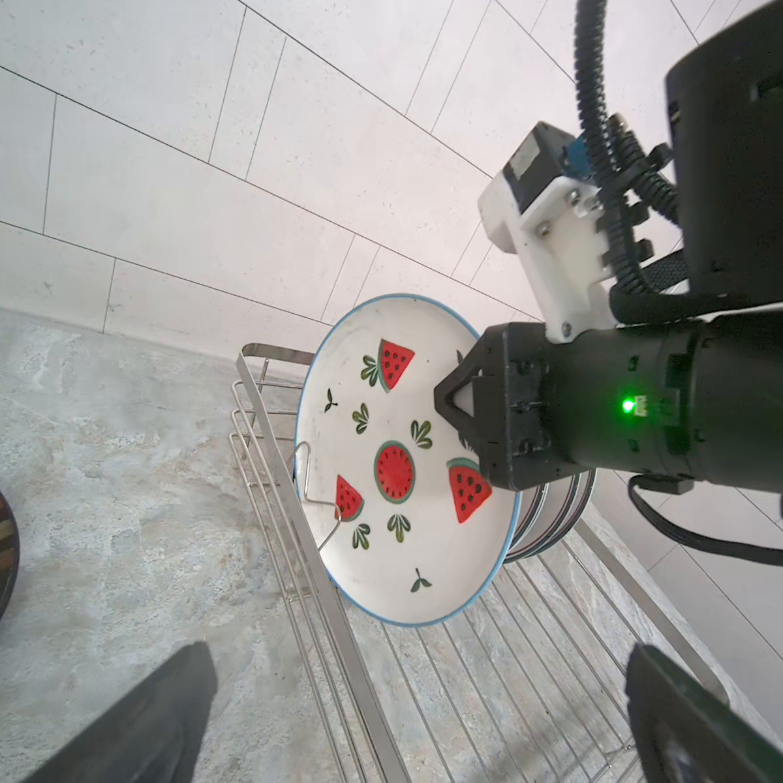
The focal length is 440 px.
Determine whether the dish rack located at [348, 650] lies to the right or left of the gripper in image coordinates. left
Would you say the claw sits to the left of the watermelon plate located at [389, 563]? No
